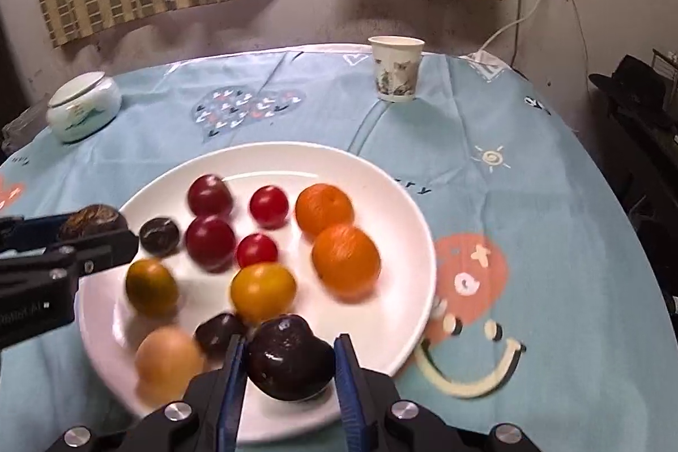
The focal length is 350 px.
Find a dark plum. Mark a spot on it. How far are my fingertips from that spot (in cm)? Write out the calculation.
Where the fingertips would meet: pixel (295, 353), depth ~ 12.9 cm
Dark plum: pixel (289, 361), depth ~ 11.4 cm
Ahead = object depth - fingertip depth = 11.4 - 12.9 = -1.5 cm
Right of the fingertips ~ -0.2 cm
Down from the fingertips ~ -0.1 cm
Straight-line distance = sqrt(ahead**2 + right**2 + down**2) = sqrt((-1.5)**2 + (-0.2)**2 + (-0.1)**2) = 1.5 cm
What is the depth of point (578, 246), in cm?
21.6
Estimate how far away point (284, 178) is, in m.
0.307
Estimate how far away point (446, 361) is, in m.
0.195
